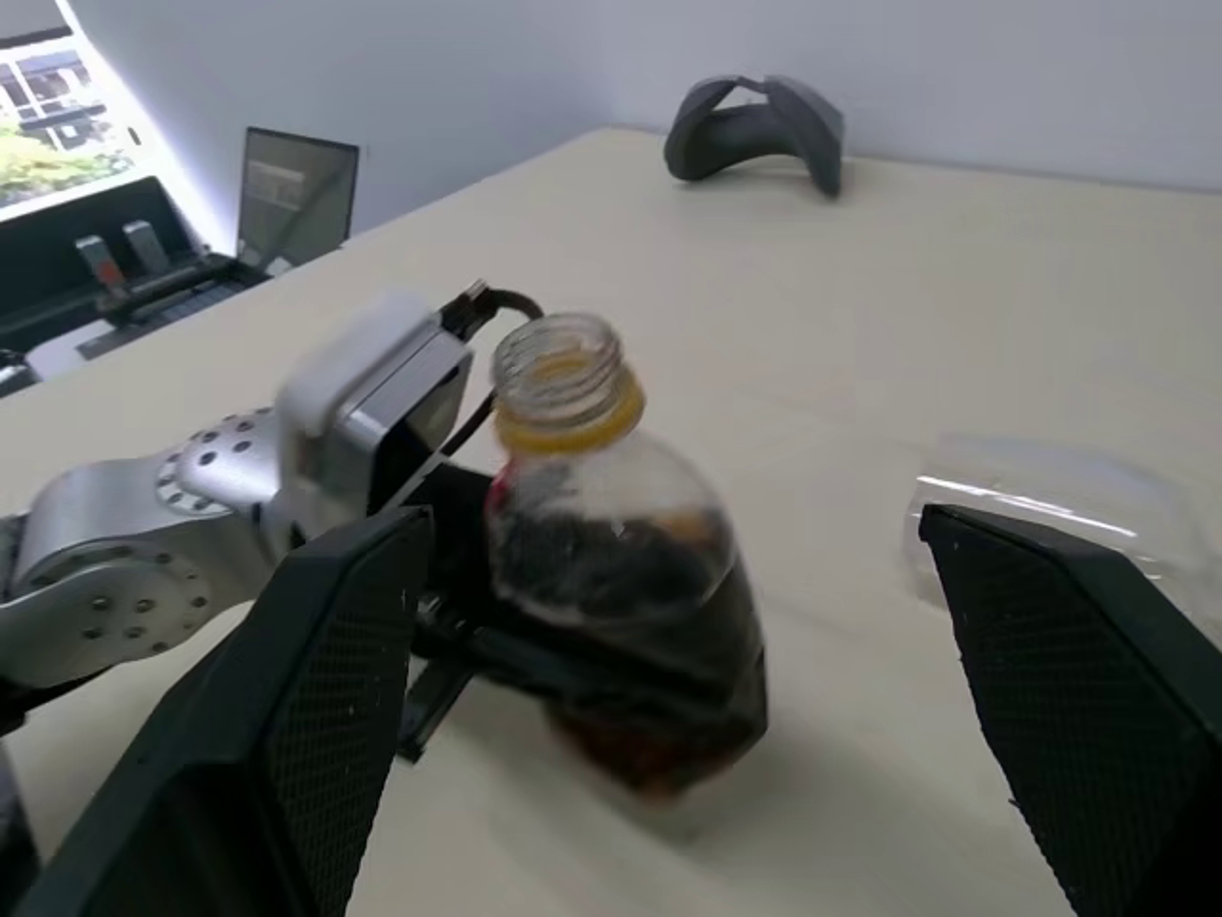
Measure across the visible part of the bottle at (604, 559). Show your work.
Real size ≈ 5.2 cm
Edge pixels: (508, 599), (722, 511)
Apparent size = √((722 - 508)² + (599 - 511)²) = 231 px
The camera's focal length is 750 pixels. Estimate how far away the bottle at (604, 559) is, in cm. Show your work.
Distance = focal length · real size / apparent size = 750 · 5.2 / 231 = 16.9 cm
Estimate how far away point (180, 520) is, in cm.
23.2
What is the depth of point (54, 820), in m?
0.287
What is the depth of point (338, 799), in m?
0.069
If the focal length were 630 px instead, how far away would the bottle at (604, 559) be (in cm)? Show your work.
Distance = focal length · real size / apparent size = 630 · 5.2 / 231 = 14.2 cm
